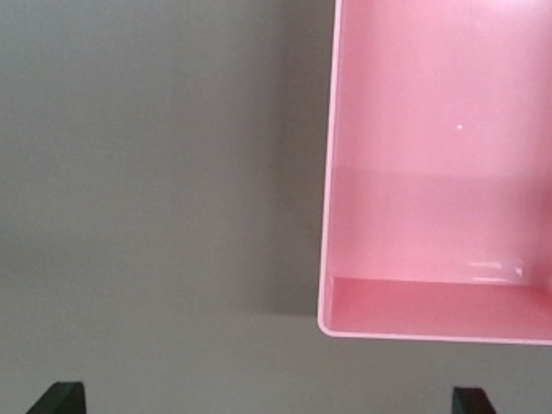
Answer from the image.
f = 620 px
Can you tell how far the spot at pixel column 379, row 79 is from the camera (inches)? 21.6 inches
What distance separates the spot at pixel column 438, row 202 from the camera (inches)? 22.7 inches
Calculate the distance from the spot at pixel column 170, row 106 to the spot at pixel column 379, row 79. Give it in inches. 7.5 inches
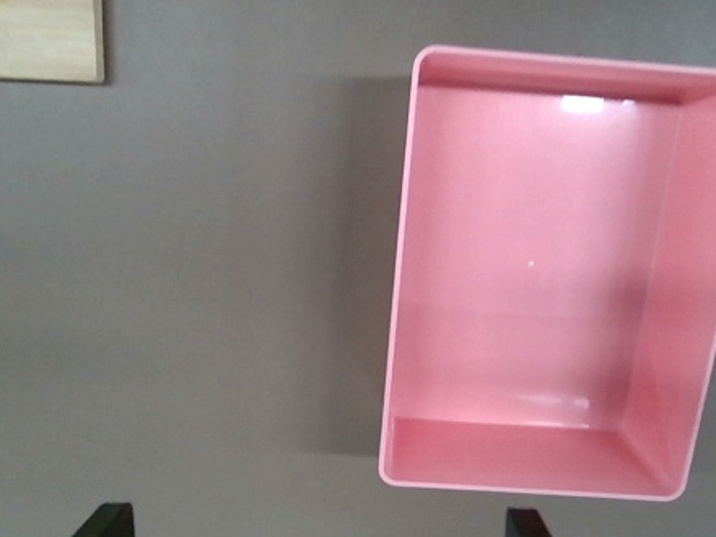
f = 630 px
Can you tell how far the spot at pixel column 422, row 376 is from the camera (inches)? 22.3 inches
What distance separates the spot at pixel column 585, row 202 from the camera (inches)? 20.9 inches
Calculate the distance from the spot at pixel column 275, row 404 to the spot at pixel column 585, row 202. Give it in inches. 12.8 inches
